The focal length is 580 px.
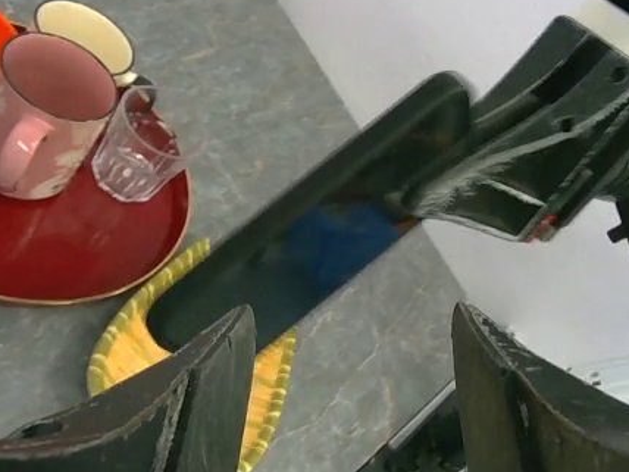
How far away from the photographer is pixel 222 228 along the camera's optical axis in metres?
0.650

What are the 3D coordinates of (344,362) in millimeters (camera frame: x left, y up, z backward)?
(-35, -146, -662)

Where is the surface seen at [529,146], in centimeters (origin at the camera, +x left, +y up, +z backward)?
(-9.8, 4.1, -25.5)

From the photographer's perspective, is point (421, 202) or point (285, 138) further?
point (285, 138)

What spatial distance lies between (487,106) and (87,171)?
428 mm

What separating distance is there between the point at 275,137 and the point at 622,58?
0.584m

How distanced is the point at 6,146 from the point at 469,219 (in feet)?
1.055

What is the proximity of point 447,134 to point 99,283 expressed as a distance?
0.384m

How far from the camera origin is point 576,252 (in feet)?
2.711

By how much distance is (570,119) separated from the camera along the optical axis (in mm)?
253

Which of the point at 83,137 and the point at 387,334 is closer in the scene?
the point at 83,137

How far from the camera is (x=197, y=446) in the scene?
93 mm

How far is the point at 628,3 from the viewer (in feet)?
0.846

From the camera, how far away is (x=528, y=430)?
0.249ft

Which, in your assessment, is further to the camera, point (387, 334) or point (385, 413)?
point (387, 334)

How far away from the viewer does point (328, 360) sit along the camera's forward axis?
64.6cm

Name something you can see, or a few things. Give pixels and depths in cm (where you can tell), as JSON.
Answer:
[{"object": "phone", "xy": [322, 231], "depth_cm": 23.0}, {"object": "glass", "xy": [131, 150]}]

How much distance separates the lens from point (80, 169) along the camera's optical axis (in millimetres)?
570
